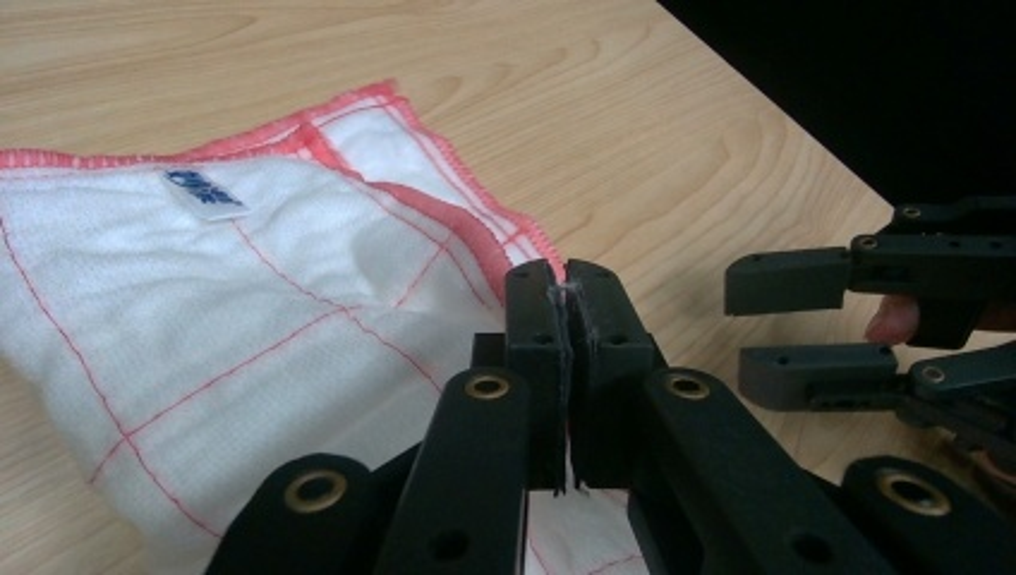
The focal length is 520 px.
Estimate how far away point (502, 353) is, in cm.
8.7
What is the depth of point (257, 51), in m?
0.21
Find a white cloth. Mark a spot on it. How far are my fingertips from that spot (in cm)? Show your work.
Where the fingertips would meet: at (552, 322), depth: about 11.4 cm
White cloth: at (243, 315), depth: about 13.3 cm
Ahead = object depth - fingertip depth = 13.3 - 11.4 = 1.9 cm
Right of the fingertips: about -7.8 cm
Down from the fingertips: about 0.0 cm
Distance = sqrt(ahead^2 + right^2 + down^2) = sqrt(1.9^2 + (-7.8)^2 + 0.0^2) = 8.0 cm
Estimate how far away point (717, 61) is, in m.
0.37
